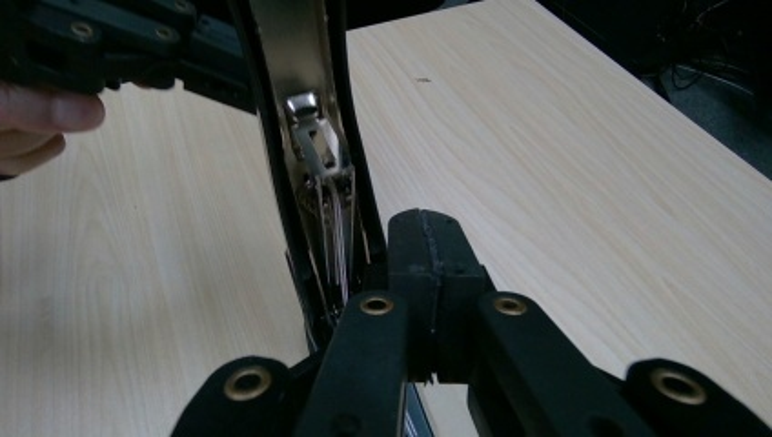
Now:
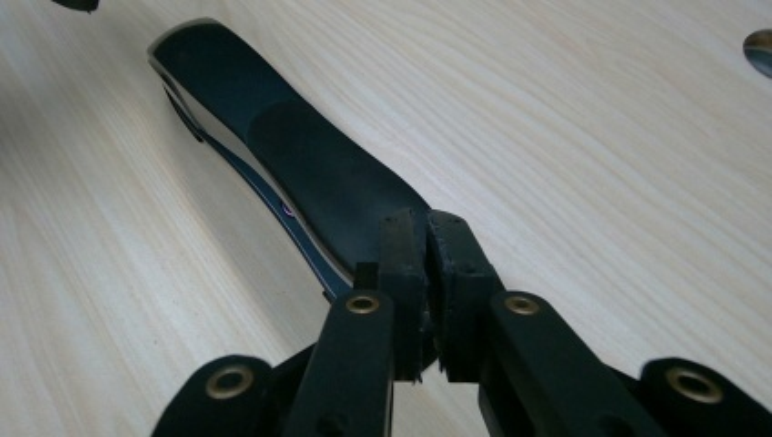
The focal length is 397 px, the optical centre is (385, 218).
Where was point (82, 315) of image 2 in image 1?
out of view
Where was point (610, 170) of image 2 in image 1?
out of view
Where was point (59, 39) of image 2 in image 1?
[203, 222]
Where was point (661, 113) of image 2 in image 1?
out of view
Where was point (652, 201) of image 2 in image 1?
out of view
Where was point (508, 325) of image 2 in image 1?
on the gripper
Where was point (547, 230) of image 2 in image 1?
out of view
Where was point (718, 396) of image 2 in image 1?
on the gripper
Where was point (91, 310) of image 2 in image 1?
out of view
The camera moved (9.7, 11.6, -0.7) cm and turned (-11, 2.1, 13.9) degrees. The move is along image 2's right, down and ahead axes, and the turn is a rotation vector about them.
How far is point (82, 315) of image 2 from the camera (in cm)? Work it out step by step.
Same point in image 1: out of view, so can't triangulate
Depth: about 21.2 cm
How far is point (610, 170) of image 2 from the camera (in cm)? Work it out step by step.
Same point in image 1: out of view, so can't triangulate
Depth: about 23.8 cm
